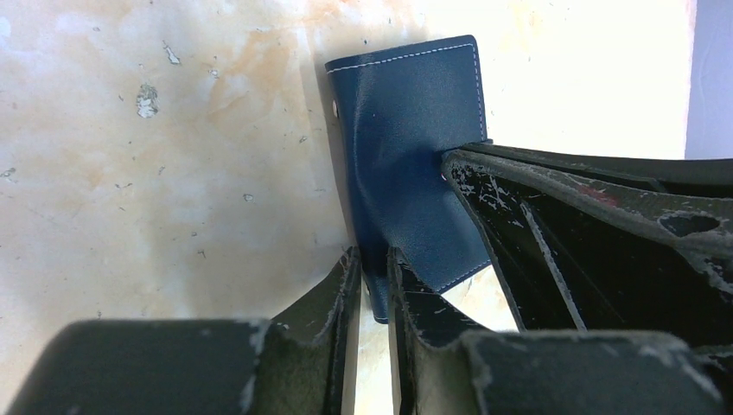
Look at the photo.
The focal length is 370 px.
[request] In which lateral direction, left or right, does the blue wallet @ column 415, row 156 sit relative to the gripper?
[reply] right
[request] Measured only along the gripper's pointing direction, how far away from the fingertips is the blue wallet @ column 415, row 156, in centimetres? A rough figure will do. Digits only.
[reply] 3
